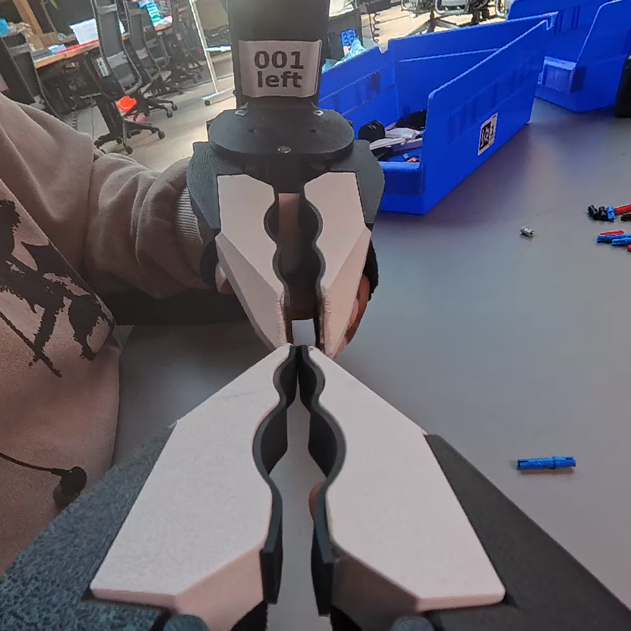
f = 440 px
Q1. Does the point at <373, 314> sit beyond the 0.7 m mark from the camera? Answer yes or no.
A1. No

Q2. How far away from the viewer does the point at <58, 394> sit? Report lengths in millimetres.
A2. 247 mm

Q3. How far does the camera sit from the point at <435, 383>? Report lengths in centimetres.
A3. 26.4 cm

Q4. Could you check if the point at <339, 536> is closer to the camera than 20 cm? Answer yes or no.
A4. Yes

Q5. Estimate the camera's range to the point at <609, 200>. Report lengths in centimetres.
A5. 40.4 cm

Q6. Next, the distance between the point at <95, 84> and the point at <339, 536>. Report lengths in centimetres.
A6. 536.0 cm

